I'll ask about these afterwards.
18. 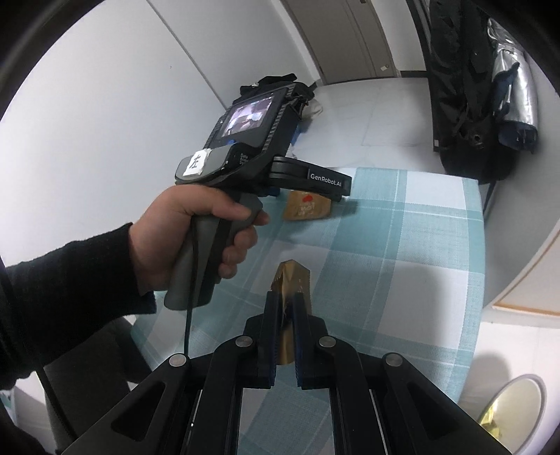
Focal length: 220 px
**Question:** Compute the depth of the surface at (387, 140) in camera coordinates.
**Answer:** 897 mm.

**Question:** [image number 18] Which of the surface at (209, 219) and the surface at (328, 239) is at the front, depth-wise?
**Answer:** The surface at (209, 219).

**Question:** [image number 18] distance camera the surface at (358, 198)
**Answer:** 234 mm.

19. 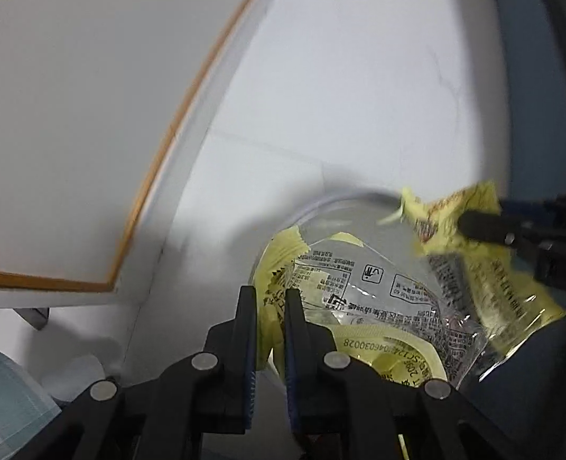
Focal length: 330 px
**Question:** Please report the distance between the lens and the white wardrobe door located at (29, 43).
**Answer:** 143 mm.

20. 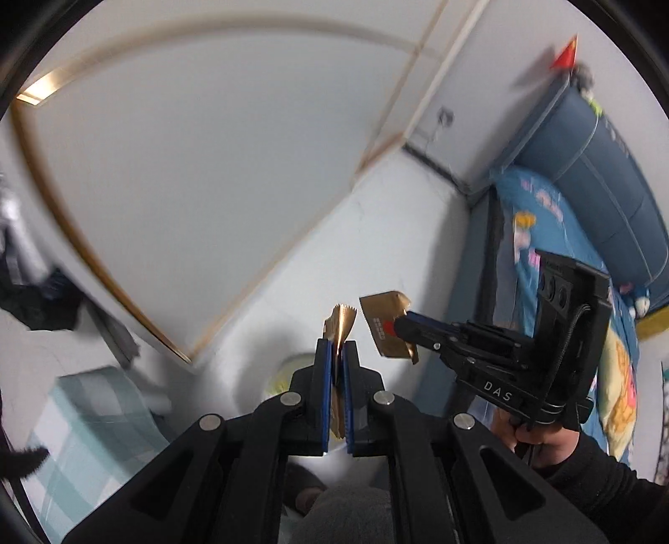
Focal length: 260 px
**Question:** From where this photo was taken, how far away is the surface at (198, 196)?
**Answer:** 236 mm.

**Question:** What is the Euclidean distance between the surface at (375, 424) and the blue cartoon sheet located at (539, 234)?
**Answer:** 752 mm.

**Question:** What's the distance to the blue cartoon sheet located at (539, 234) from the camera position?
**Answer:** 535 mm.

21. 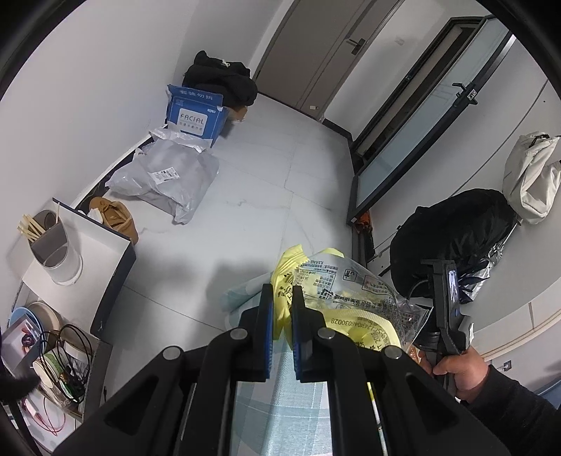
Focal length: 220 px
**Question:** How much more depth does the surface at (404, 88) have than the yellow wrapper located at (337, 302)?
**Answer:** 1138 mm.

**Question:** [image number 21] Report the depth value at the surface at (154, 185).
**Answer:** 583 mm.

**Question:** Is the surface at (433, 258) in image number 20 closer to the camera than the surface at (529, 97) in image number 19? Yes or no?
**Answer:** No.

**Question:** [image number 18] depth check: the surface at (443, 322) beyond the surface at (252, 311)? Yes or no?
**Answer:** No.

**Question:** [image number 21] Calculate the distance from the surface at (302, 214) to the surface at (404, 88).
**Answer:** 1519 mm.

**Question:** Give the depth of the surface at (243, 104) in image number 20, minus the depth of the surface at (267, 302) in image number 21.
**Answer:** 98 mm.

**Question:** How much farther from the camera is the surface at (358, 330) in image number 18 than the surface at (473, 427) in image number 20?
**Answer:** 101 mm.

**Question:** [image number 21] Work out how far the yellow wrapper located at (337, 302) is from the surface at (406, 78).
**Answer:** 2041 mm.

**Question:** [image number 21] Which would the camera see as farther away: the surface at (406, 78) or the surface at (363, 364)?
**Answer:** The surface at (406, 78).

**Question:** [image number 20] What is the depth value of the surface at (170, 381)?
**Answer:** 543 mm.

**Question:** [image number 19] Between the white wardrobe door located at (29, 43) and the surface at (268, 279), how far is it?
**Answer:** 223 mm.

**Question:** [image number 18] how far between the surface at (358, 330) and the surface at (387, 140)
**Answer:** 1036 mm.

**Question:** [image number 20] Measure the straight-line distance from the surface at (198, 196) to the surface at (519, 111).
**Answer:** 1455 mm.

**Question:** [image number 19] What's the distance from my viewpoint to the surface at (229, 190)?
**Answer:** 461 mm.

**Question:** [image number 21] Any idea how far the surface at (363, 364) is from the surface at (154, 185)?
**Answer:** 703 mm.

